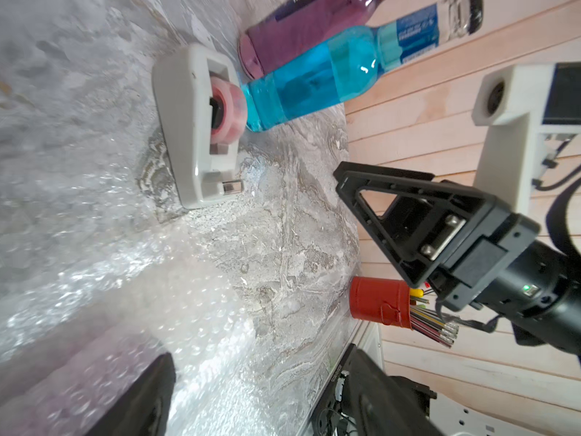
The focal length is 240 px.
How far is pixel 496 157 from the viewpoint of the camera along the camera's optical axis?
0.600ft

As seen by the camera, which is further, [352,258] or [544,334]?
[352,258]

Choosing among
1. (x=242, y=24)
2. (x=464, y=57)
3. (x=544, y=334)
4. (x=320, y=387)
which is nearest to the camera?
(x=544, y=334)

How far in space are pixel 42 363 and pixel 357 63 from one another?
298 mm

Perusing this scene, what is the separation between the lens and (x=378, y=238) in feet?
0.630

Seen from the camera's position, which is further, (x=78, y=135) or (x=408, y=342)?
(x=408, y=342)

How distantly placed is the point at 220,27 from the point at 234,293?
0.879 feet

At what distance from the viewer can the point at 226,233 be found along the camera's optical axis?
0.250m

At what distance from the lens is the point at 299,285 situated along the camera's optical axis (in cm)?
36.9

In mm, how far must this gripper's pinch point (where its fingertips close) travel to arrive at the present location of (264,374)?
234

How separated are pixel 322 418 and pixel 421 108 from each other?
1.992ft

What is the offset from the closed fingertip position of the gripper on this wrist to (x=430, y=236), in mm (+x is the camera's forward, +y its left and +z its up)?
(78, -102, 41)

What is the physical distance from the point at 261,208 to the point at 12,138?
22.1cm

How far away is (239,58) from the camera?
0.924 ft

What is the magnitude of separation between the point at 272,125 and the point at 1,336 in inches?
10.77

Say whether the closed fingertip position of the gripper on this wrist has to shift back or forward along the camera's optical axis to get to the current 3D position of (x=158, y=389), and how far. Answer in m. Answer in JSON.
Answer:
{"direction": "back", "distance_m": 0.020}

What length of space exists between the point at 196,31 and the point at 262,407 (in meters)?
0.389

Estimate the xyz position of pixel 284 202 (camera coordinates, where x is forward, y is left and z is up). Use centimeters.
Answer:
(34.5, 1.1, 1.9)

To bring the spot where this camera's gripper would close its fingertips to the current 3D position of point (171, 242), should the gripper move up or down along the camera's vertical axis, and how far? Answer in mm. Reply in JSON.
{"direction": "up", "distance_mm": 33}

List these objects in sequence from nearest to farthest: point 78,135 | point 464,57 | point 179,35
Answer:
point 78,135 < point 179,35 < point 464,57

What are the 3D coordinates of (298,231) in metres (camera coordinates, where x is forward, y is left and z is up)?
(0.375, -0.009, -0.019)

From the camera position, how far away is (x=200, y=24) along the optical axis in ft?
0.774

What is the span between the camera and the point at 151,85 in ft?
0.615

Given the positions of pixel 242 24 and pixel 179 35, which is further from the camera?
pixel 242 24

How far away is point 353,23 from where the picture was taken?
0.758 feet

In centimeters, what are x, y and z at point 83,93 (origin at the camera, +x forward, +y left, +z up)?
(14.9, 13.8, 7.8)

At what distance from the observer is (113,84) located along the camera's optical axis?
0.541 feet
